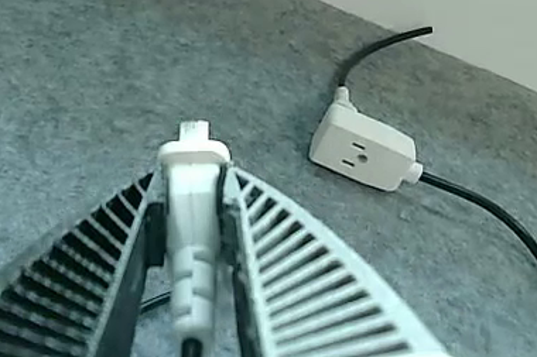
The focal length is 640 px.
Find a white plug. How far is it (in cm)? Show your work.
Position in the image: (353, 144)
Endpoints: (322, 121), (421, 170)
Size in the image = √((421 - 322)² + (170 - 121)²) = 110 px
Real size ≈ 5.6 cm
Distance from the camera = focal length · real size / size in the image = 640 · 5.6 / 110 = 32.6 cm
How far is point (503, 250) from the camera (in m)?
0.338
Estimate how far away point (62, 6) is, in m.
0.384
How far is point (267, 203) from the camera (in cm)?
11.4
